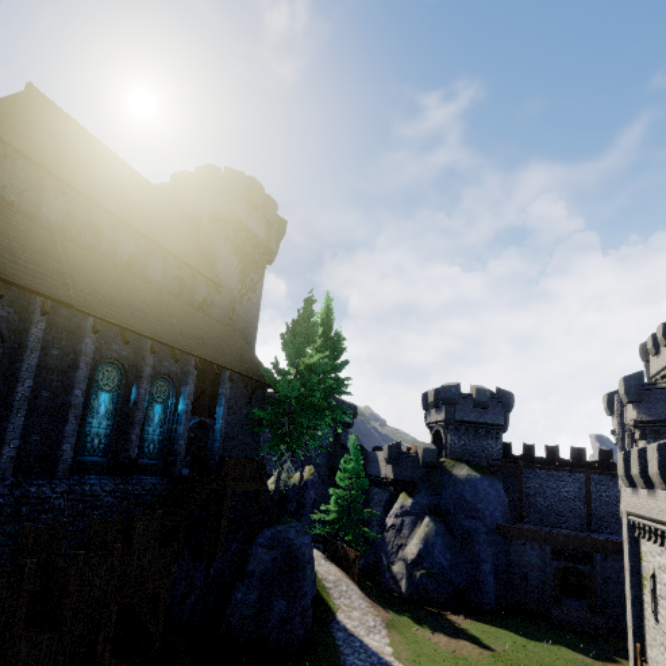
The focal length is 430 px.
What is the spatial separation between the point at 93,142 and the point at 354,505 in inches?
1276

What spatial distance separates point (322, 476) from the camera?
51.1 m

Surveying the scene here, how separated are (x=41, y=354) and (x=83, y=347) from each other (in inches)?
55.7

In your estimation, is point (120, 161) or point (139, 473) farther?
point (120, 161)

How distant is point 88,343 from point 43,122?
37.8 ft

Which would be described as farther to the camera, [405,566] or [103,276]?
[405,566]

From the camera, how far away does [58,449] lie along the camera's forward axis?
46.4ft

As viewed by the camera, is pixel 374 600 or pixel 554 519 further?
pixel 554 519

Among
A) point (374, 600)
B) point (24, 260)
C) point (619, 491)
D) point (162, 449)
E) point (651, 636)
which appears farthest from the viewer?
point (619, 491)

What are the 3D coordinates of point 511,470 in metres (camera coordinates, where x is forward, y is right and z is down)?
(37.96, 15.26, 12.06)

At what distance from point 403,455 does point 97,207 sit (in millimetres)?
31875

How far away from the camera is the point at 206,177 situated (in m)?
30.1

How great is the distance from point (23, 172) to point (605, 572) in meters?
41.5

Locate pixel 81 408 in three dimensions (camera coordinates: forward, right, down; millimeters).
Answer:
(14847, -9174, 2771)

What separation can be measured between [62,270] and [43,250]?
0.91m

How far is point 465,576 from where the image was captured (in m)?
31.3

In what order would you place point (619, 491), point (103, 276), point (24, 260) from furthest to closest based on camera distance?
1. point (619, 491)
2. point (103, 276)
3. point (24, 260)

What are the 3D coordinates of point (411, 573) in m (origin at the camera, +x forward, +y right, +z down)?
(32.00, 5.86, 18.31)

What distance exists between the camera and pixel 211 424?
2234 centimetres

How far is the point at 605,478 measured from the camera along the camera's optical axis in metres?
38.4

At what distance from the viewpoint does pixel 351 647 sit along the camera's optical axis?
21.6 m

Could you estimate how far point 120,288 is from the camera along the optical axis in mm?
18319

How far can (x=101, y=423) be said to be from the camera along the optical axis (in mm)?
16170
